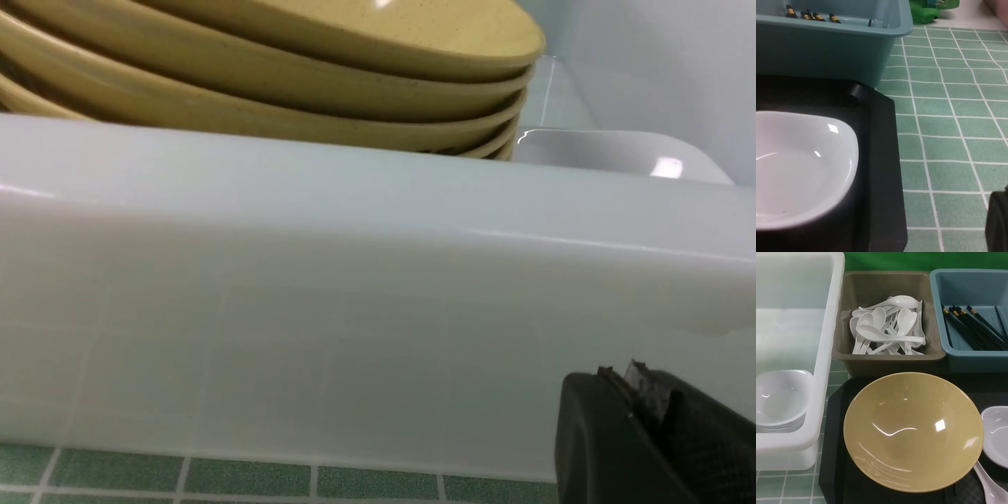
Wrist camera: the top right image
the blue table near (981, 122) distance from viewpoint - 0.386 m.
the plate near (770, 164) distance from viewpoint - 0.299 m.
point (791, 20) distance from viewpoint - 0.340 m.
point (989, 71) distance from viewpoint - 0.498 m.
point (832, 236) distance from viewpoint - 0.248 m.
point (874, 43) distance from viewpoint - 0.361 m.
